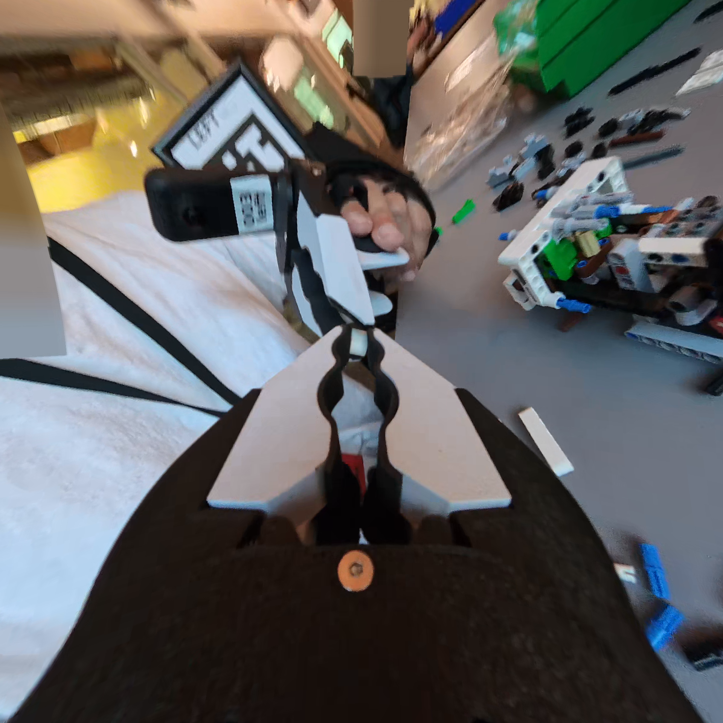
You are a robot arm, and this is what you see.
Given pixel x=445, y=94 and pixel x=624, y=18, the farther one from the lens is pixel x=445, y=94.
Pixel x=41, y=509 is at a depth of 7.2 in.
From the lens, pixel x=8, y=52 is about 68.3 in away.
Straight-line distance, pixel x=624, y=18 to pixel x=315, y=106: 199.5 in.
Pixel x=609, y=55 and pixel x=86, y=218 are 21.9 in apart.
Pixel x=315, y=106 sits 163.9 in from the camera.
